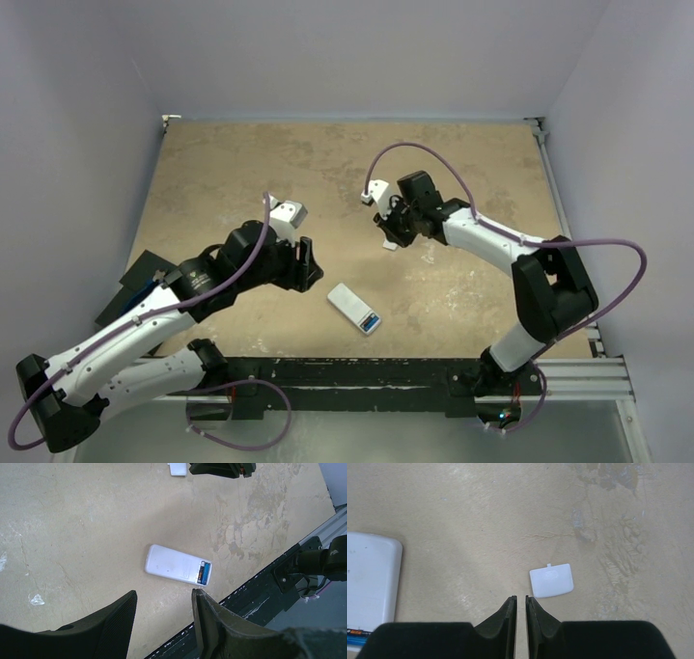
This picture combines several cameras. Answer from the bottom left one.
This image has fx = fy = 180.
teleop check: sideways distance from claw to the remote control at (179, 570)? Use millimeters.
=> 14 mm right.
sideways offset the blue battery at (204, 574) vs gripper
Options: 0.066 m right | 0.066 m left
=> 0.066 m right
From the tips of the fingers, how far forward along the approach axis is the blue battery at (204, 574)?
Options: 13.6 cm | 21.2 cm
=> 13.6 cm
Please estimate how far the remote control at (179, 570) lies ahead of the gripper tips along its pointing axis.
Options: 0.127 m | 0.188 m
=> 0.127 m
